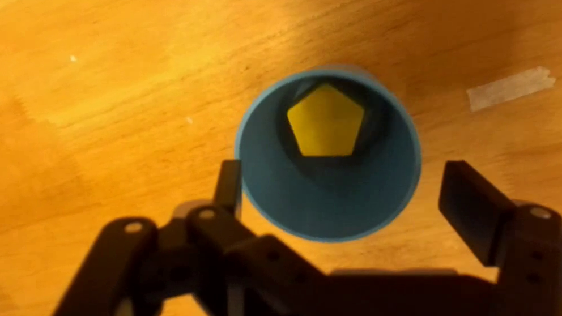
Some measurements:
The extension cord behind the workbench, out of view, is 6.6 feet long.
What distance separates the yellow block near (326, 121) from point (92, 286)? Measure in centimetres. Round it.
~16 cm.

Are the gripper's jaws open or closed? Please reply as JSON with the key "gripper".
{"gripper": "open"}

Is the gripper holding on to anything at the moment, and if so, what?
Nothing

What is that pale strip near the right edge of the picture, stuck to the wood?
It looks like a torn piece of whitish tape.

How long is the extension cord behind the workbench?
The extension cord is 6.6 feet long.

